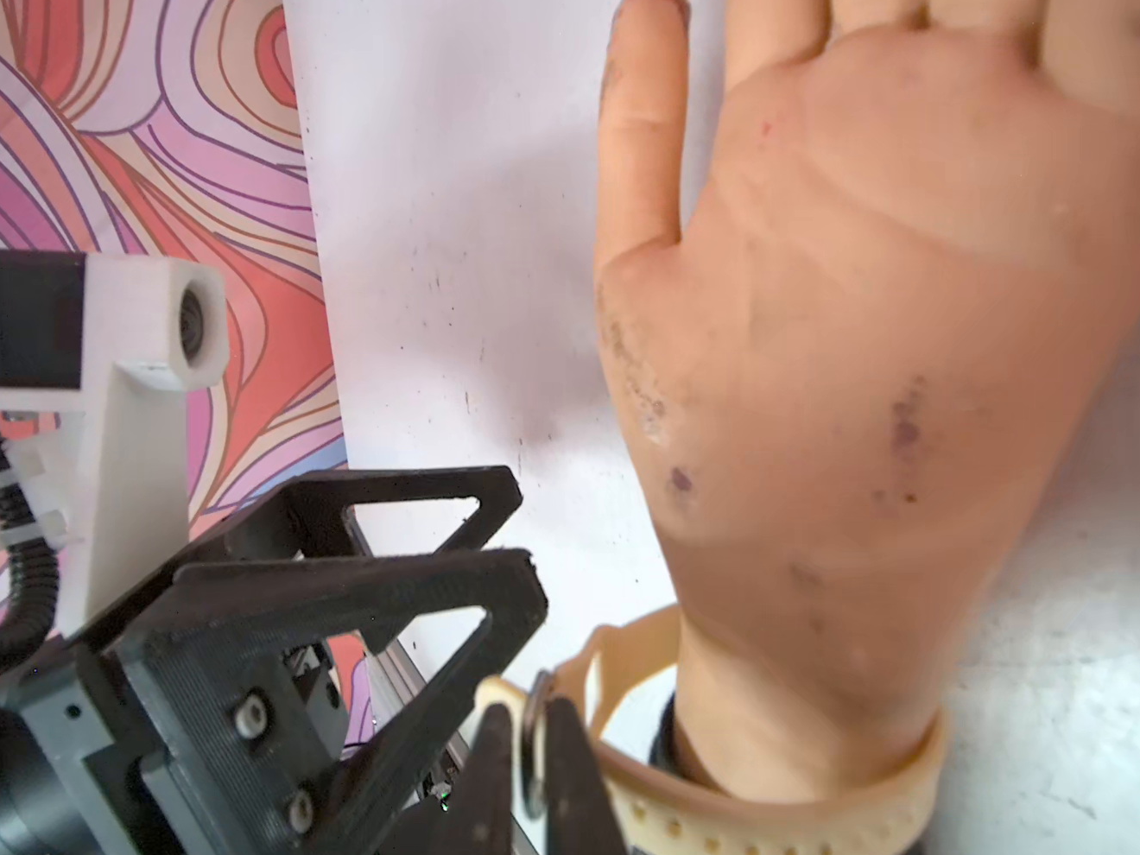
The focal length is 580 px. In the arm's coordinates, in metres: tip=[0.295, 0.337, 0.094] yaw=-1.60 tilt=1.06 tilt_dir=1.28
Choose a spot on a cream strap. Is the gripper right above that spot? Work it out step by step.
Cream strap: pixel (758, 846)
Going straight down, the gripper lands at: (722, 652)
Gap right in the picture ≈ 0.021 m
Gap up in the picture ≈ -0.015 m
Picture right, in the arm's axes = (cos(yaw), sin(yaw)) = (cos(-1.60), sin(-1.60)) = (-0.029, -1.000)
Picture up, in the arm's axes = (-sin(yaw), cos(yaw)) = (1.000, -0.029)
Move = gap right × picture right + gap up × picture up = 0.021 × (-0.029, -1.000) + (-0.015) × (1.000, -0.029) = (-0.016, -0.021) m
Goal = tip + move = (0.295, 0.337) + (-0.016, -0.021) = (0.279, 0.316) m
Length of the move = √((-0.016)² + (-0.021)²) = 0.026 m
Lined up (within 0.02 m)? 0.026 ≥ 0.02, so no
